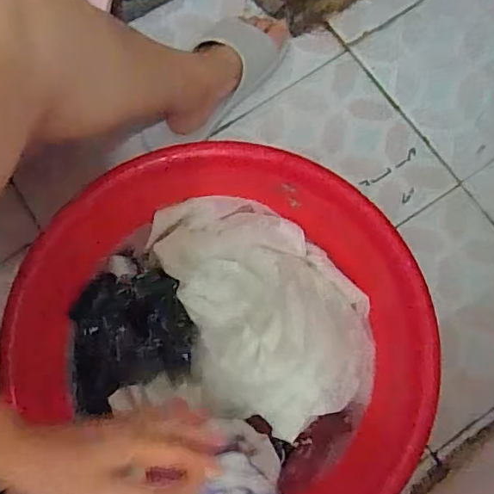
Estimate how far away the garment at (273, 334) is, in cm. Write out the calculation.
Opposite edges: (207, 196), (292, 441)
Physical size ≈ 28.6 cm
Size in the image = √((292 − 207)² + (441 − 196)²) = 259 px
Focal length ≈ 520 px
Distance = focal length × physical size / size in the image = 520 × 28.6 / 259 = 57.4 cm
